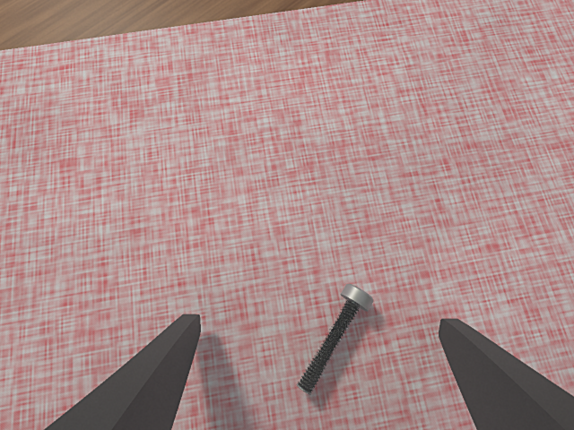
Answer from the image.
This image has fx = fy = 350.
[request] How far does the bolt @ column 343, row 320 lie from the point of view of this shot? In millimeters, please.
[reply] Around 122 mm.
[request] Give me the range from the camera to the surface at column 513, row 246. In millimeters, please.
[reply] About 134 mm.
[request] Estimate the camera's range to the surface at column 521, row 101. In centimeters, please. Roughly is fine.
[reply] Somewhere near 15 cm.
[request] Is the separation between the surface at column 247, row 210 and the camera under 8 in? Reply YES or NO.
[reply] YES
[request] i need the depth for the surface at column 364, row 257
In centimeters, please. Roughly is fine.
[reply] It's about 14 cm away.
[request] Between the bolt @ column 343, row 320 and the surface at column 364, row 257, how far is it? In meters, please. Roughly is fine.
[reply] Around 0.03 m.
